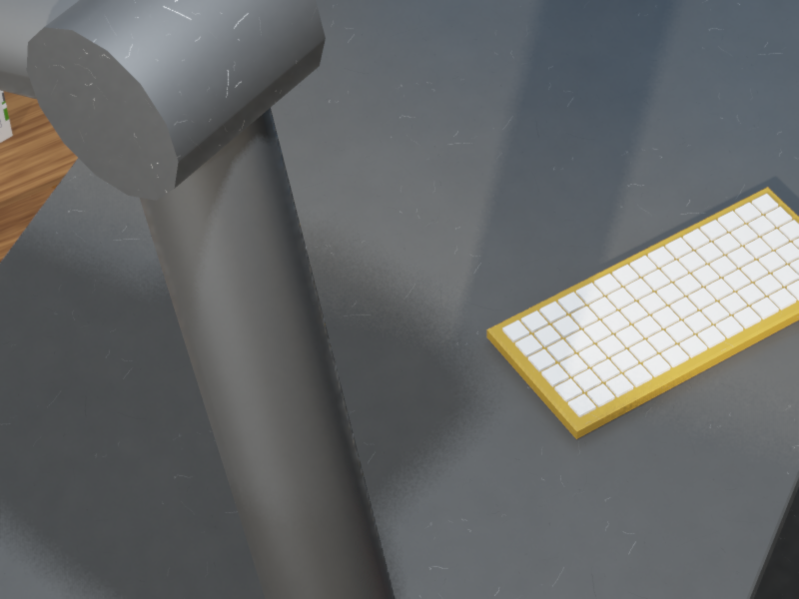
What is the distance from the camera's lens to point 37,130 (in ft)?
8.445

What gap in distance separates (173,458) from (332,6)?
0.559 meters

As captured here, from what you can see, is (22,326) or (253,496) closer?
(253,496)

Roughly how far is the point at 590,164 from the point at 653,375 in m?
0.262

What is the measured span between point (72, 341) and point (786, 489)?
1.998ft

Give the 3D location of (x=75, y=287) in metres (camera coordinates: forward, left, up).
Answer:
(1.958, 0.281, 0.011)

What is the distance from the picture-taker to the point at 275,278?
4.049ft

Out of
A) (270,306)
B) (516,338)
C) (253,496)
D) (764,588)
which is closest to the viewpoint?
(270,306)

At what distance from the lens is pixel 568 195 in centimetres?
202.0

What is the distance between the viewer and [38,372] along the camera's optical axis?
6.219 ft

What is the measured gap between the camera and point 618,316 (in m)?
1.903

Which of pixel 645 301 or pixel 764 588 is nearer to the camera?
pixel 645 301

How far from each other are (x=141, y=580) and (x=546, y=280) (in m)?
0.450

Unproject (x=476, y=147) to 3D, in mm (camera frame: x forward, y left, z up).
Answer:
(2061, -71, 139)

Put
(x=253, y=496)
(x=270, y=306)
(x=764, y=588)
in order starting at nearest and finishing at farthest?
(x=270, y=306) < (x=253, y=496) < (x=764, y=588)

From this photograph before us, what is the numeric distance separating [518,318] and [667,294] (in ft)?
0.424

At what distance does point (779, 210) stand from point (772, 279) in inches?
3.22

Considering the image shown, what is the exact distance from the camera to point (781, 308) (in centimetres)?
190.8

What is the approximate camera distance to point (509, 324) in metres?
1.899

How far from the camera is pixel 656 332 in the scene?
1.894 metres

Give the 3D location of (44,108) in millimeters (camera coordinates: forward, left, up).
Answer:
(1176, 185, 100)

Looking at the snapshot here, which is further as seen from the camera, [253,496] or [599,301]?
[599,301]

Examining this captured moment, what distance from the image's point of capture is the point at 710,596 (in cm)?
173.8
